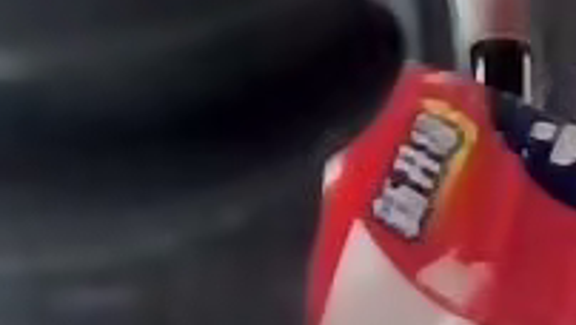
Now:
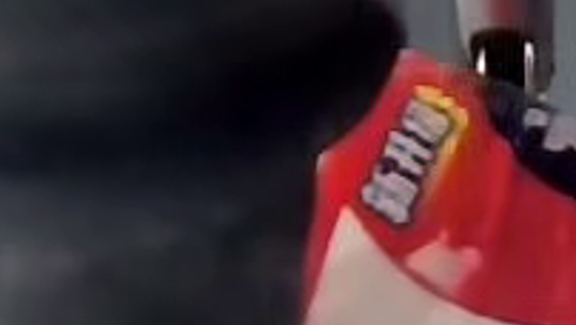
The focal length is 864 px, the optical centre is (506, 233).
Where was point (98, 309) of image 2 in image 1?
on the gripper
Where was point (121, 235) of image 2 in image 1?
on the gripper
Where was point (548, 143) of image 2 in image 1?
on the gripper
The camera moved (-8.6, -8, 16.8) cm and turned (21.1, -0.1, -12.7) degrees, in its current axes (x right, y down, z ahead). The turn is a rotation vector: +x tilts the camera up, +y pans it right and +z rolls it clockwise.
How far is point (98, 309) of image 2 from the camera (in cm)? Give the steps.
In image 1: it moves with the camera, so can't triangulate
Depth ≈ 6.1 cm
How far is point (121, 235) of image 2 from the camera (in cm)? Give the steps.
In image 1: it moves with the camera, so can't triangulate
Depth ≈ 5.7 cm
